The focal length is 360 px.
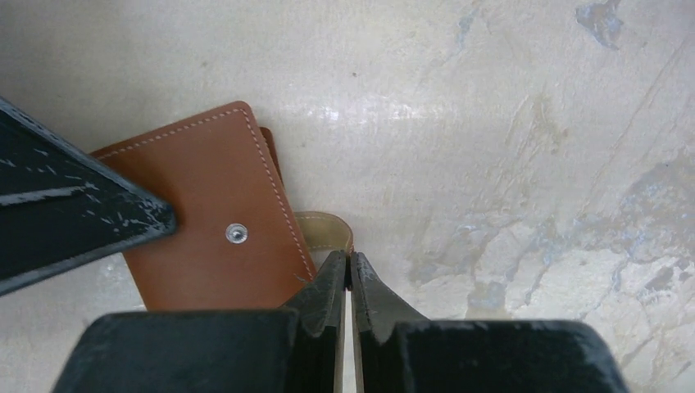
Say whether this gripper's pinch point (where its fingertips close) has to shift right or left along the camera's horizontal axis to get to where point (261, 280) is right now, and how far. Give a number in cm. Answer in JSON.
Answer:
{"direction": "left", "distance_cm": 3.9}

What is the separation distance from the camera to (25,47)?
0.470 ft

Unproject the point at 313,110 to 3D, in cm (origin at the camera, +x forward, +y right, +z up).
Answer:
(17.0, -1.9, 4.3)

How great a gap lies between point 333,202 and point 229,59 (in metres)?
0.082

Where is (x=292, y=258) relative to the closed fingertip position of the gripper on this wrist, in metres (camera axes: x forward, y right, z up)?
(0.010, -0.026, 0.001)

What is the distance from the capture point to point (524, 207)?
0.202m

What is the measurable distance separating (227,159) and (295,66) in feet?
0.179

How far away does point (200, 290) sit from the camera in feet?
0.503

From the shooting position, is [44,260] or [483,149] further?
[483,149]

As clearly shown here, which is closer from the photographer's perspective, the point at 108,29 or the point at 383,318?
the point at 383,318

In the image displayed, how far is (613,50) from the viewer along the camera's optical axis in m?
0.198

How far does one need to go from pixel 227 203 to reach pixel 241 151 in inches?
0.89

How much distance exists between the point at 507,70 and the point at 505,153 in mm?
44

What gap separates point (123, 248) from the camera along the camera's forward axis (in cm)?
12.4

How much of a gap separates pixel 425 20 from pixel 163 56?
0.402ft

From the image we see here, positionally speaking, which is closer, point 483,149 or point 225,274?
point 225,274

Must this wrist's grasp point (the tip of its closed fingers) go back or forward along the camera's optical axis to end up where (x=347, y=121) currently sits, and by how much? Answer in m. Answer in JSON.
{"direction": "forward", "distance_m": 0.026}

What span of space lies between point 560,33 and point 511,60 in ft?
0.105

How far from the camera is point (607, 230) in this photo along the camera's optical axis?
216 millimetres

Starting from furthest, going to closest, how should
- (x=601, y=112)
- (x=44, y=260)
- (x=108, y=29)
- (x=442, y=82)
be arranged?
(x=601, y=112) > (x=442, y=82) > (x=108, y=29) > (x=44, y=260)

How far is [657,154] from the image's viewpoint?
0.705 ft

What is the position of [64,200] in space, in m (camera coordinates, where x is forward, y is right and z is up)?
(0.111, -0.091, 0.000)

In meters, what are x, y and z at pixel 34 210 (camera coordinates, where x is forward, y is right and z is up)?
(0.104, -0.094, -0.002)

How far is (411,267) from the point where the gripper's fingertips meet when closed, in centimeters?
5.7

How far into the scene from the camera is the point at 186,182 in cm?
14.6

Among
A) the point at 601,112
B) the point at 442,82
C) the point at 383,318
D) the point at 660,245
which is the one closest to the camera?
the point at 383,318

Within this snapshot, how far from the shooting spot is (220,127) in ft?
0.477
